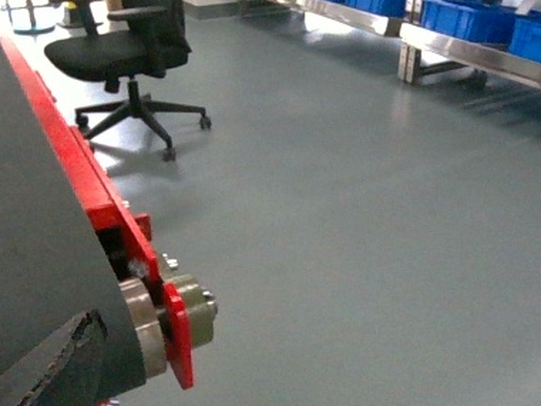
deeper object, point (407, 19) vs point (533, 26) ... point (407, 19)
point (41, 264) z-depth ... 48.4 centimeters
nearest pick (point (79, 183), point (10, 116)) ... point (79, 183)
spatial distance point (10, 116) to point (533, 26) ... 240.6 centimeters
